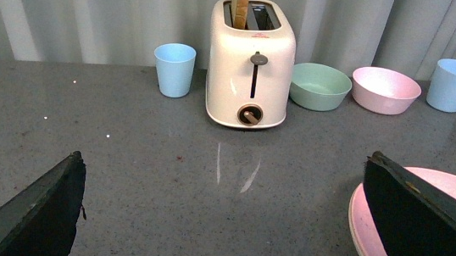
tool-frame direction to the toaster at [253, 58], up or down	down
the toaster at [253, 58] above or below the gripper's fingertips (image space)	above
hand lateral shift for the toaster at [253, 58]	right by 74 millimeters
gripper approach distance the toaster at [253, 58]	351 millimeters
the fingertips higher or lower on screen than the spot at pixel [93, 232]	higher
